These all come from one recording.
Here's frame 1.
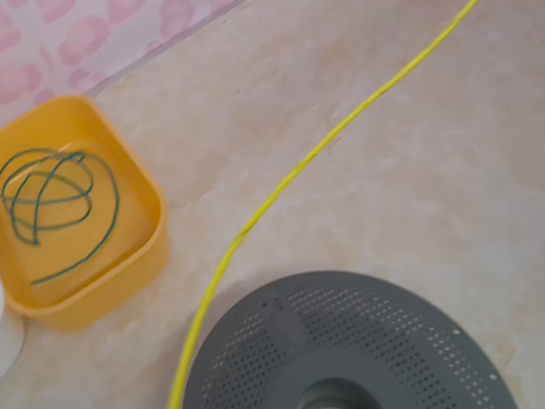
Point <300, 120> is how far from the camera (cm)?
56.1 cm
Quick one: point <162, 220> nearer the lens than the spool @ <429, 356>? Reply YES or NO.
NO
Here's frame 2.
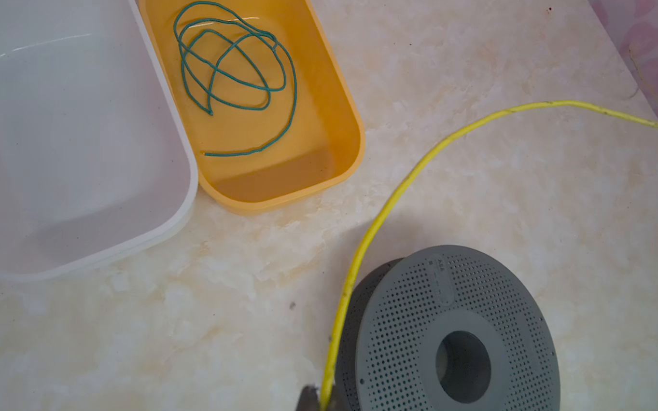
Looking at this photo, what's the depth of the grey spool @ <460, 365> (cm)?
32.5 cm
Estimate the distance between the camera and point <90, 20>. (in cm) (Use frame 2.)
31.8 cm
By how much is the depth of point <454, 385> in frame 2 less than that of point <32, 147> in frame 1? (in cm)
21.1 cm
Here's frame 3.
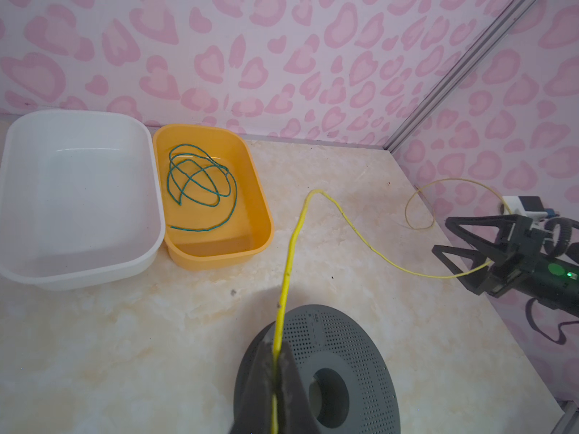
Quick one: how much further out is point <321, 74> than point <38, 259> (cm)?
27.2 cm
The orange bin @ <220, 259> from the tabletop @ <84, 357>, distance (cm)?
17.9 cm
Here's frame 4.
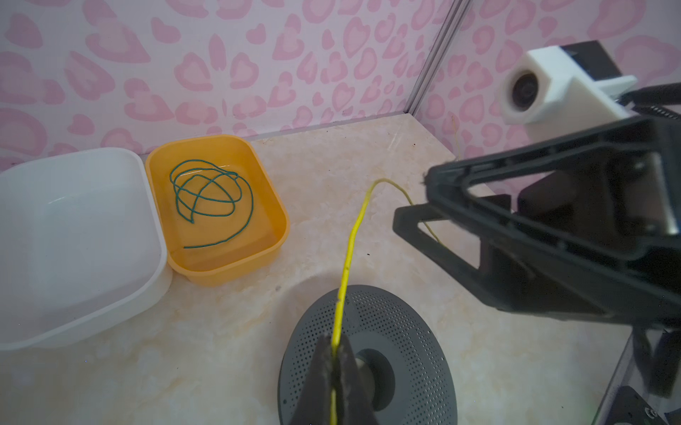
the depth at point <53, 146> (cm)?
39.2 cm
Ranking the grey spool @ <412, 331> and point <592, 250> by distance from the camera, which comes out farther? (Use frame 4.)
the grey spool @ <412, 331>
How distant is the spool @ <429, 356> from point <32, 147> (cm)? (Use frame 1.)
44.6 cm
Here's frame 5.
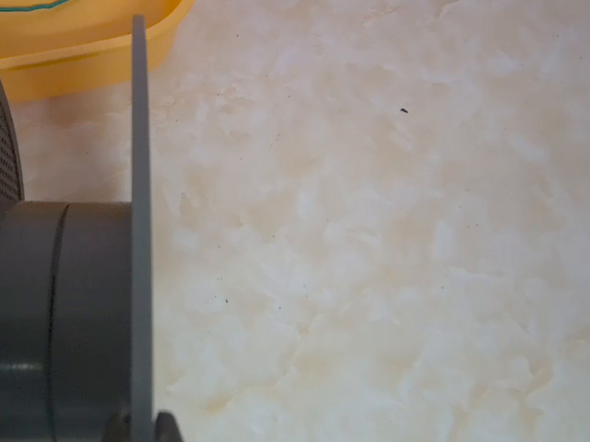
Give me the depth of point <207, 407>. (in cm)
26.5 cm
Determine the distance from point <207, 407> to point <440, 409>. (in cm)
12.8 cm
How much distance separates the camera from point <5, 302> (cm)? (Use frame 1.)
37.4 cm
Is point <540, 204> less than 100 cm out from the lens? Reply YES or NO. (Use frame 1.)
YES
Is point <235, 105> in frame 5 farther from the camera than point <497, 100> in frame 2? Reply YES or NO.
NO
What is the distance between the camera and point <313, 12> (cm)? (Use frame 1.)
67.2 cm
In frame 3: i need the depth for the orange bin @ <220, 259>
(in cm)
31.9 cm
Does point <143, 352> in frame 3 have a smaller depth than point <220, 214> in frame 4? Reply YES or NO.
YES
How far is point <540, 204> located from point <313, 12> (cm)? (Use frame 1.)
35.1 cm
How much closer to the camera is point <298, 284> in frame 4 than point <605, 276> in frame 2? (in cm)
6.5 cm
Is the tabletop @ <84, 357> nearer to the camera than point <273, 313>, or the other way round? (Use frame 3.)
the tabletop @ <84, 357>
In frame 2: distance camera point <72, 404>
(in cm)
25.1 cm
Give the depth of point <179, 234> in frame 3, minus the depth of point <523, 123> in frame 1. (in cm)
-16.5 cm
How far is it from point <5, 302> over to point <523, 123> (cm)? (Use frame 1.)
50.8 cm
